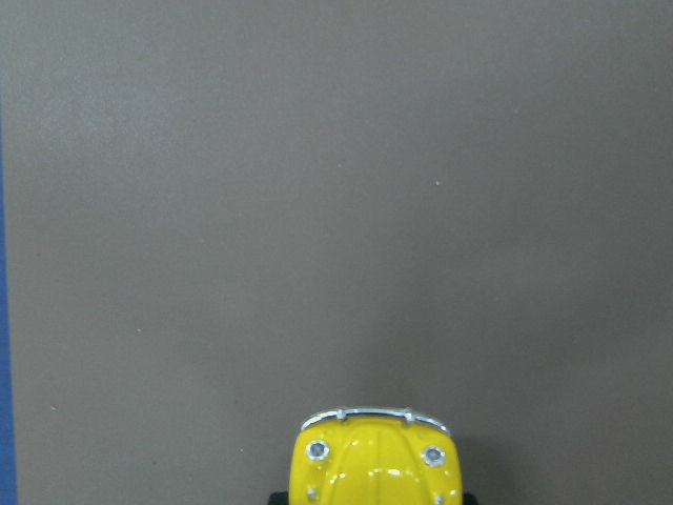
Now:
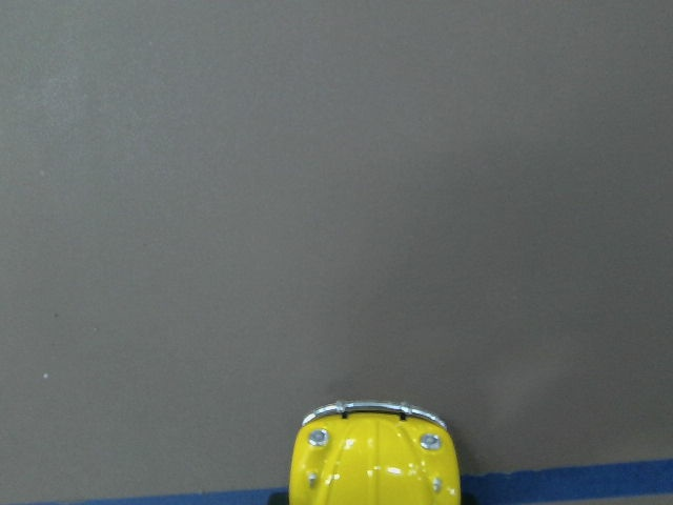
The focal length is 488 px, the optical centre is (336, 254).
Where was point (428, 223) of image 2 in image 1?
[491, 390]
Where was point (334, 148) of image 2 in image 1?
[407, 318]
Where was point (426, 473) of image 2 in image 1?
moved
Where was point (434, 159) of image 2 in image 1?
[497, 331]
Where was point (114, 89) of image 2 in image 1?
[204, 254]
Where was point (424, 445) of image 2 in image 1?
moved
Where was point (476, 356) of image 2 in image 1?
out of view
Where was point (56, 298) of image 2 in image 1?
[152, 443]
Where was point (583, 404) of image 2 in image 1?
out of view
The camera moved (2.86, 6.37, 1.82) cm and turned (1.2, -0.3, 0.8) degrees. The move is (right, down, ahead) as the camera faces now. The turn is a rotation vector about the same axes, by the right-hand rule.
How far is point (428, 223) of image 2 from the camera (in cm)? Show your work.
In image 1: (491, 390)
Lens distortion: small
Without the rotation = (491, 390) rotated by (-1.2, 0.3, -0.8) degrees = (497, 399)
Disparity in y = 399 - 223 = 176 px
Pixels from centre = 399 - 254 = 145 px
Depth = (focal length * move down - pixels from centre * move ahead) / disparity = (488 * 6.37 - 145 * 1.82) / 176 = (3108.56 - 263.9) / 176 = 2844.66 / 176 = 16.2 cm
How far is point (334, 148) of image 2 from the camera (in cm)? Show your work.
In image 1: (407, 318)
Lens distortion: small
Without the rotation = (407, 318) rotated by (-1.2, 0.3, -0.8) degrees = (411, 327)
Disparity in y = 327 - 148 = 179 px
Pixels from centre = 327 - 254 = 73 px
Depth = (focal length * move down - pixels from centre * move ahead) / disparity = (488 * 6.37 - 73 * 1.82) / 179 = (3108.56 - 132.86) / 179 = 2975.7 / 179 = 16.6 cm
